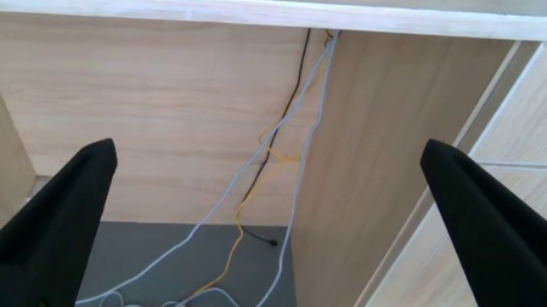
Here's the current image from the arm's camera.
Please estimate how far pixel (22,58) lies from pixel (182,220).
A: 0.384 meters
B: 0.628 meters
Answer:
B
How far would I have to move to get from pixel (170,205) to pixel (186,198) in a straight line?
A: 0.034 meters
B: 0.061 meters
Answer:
B
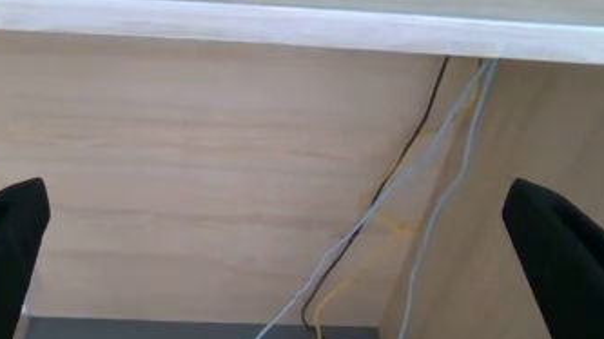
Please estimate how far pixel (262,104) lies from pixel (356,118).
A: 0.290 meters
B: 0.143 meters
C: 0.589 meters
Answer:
B
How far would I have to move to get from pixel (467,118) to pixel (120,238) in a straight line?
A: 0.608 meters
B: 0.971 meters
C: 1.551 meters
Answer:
A
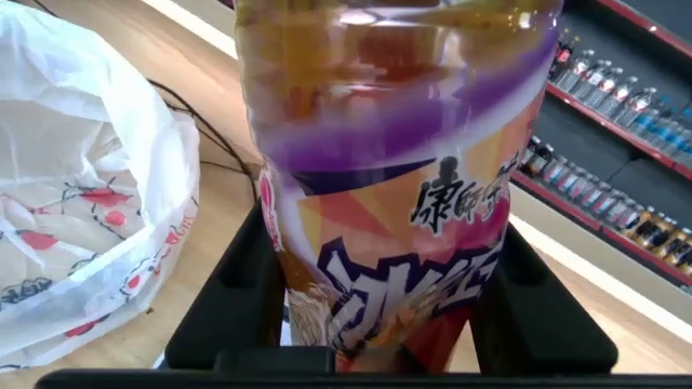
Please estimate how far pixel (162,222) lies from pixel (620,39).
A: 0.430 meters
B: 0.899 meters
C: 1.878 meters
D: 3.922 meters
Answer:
C
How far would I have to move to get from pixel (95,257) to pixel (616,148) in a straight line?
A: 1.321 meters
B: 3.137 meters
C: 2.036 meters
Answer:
C
